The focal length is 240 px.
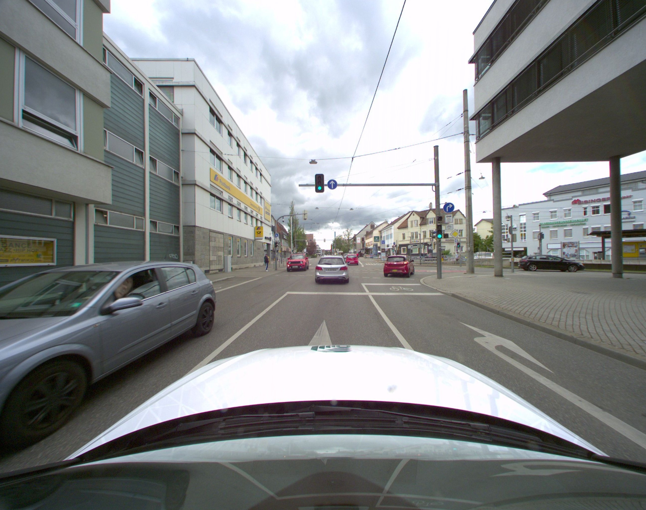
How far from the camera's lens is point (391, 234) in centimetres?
7552

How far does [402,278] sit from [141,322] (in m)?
14.3

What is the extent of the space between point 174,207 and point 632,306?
21290 mm

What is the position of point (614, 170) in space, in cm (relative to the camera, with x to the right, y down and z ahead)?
(1630, -466, 1373)

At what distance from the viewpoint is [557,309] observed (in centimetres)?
621

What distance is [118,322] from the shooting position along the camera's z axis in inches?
109

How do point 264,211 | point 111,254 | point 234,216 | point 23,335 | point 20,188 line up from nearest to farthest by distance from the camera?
point 23,335 → point 20,188 → point 111,254 → point 234,216 → point 264,211

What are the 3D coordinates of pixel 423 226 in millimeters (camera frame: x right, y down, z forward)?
(24244, -6710, 61412)

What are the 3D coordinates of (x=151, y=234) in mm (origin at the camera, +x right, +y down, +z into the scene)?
(-9868, -1030, 13536)

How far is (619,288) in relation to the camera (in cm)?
973

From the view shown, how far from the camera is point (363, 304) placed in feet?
24.9

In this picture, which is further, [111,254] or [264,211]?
[264,211]

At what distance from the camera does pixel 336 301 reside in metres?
8.01

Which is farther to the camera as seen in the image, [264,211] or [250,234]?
[264,211]

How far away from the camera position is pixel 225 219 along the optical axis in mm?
21977

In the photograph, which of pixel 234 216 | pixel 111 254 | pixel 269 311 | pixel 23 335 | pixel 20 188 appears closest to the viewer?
pixel 23 335

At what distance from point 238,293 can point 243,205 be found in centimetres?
1940

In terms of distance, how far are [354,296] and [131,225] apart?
12.5 meters

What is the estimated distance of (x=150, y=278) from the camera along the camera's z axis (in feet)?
11.5

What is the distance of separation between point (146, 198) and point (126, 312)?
13412mm

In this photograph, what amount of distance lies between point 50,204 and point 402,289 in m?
14.1

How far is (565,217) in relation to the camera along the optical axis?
39622mm

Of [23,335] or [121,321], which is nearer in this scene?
[23,335]
